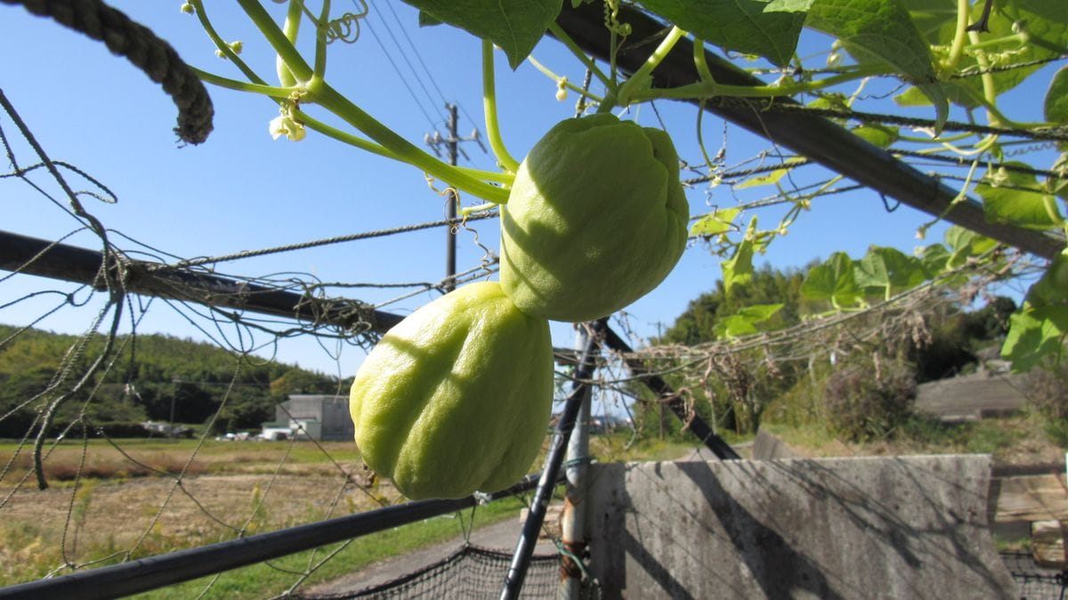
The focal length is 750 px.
[INFO] the metal pipe located at (550, 470)/the fence post located at (576, 493) farther from lens: The fence post
[INFO] camera-to-point at (416, 372) distance: 2.8 ft
[INFO] nearer of the point at (688, 490) and the point at (488, 26): The point at (488, 26)
[INFO] the point at (1060, 497) distance from lens: 9.6 ft
[INFO] range the fence post located at (576, 493) to the metal pipe located at (550, 470): 1.7 ft
